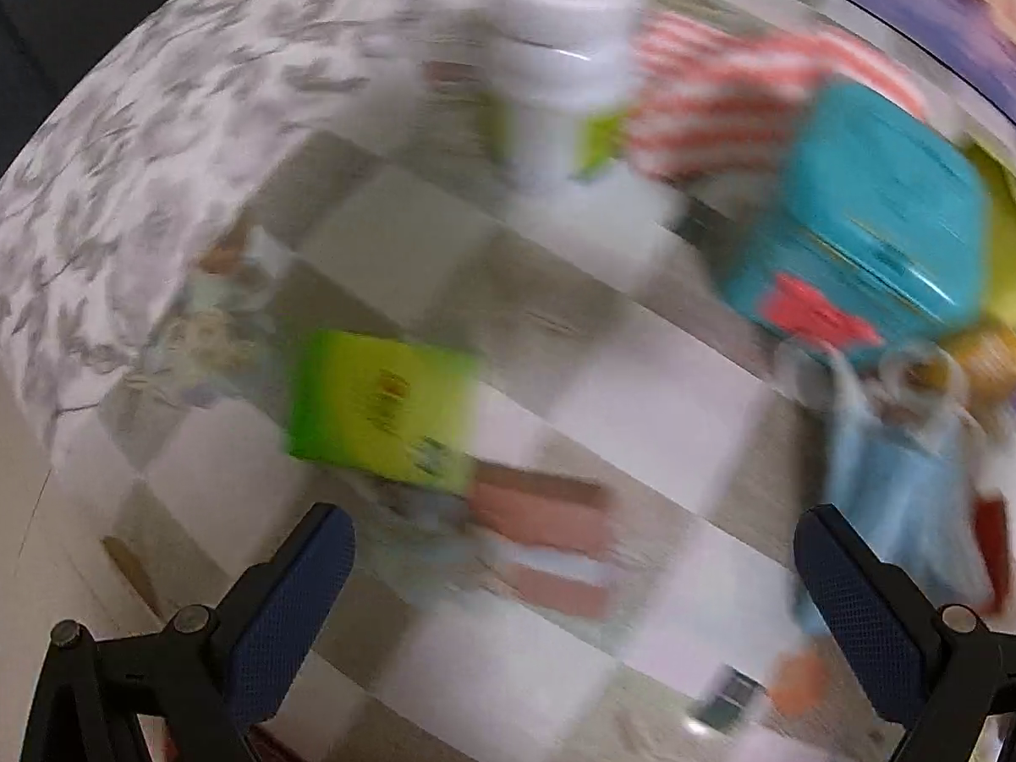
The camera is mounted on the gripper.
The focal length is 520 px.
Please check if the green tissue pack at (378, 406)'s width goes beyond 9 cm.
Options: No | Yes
No
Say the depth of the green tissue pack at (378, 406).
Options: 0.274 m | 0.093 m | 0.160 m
0.160 m
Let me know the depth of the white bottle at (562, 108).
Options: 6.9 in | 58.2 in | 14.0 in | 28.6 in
6.9 in
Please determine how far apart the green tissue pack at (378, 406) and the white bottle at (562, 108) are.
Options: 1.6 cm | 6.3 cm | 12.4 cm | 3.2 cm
12.4 cm
